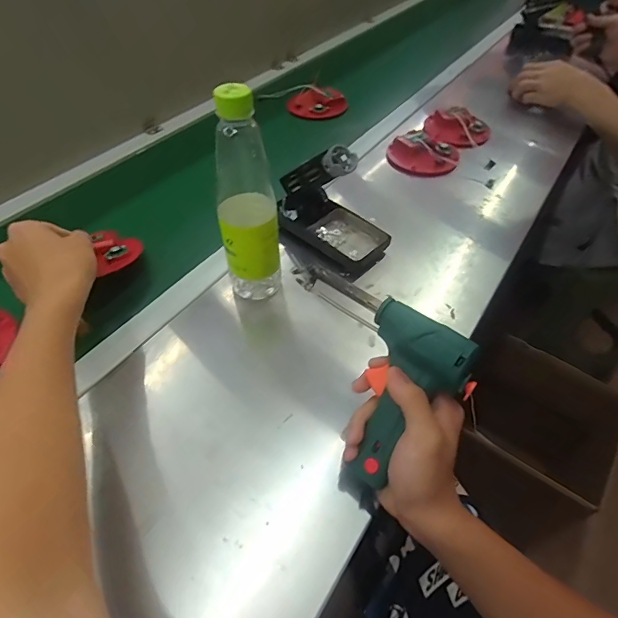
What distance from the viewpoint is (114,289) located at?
1.814ft

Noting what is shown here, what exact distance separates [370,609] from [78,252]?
513mm

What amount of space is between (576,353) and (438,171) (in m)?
0.990

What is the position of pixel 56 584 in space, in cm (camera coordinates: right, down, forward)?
(-12.8, 13.9, 20.8)

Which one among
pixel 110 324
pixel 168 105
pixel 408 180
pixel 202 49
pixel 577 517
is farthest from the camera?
pixel 168 105

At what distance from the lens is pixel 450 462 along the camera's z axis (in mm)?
321

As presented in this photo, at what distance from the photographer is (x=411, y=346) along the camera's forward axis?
0.329 metres

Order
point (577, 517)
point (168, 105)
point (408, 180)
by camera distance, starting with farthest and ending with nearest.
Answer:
point (168, 105)
point (577, 517)
point (408, 180)

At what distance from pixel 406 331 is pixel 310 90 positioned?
740 millimetres

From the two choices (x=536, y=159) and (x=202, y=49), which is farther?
(x=202, y=49)

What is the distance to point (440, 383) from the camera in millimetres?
322

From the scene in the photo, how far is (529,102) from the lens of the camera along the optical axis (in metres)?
0.881

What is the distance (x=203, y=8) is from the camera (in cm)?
93.0

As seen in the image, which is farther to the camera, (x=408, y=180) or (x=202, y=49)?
(x=202, y=49)

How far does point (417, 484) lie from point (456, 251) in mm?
357

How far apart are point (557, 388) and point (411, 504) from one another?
74.4 cm

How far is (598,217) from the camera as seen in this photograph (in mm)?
912

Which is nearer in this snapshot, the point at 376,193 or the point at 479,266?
the point at 479,266

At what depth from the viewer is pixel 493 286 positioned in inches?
20.60

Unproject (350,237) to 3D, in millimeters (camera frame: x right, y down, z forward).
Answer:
(58, -99, 574)

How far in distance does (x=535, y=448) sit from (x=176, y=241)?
3.296 feet

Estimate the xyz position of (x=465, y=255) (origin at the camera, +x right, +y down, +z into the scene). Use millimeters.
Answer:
(215, -74, 564)

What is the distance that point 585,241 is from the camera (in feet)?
3.028
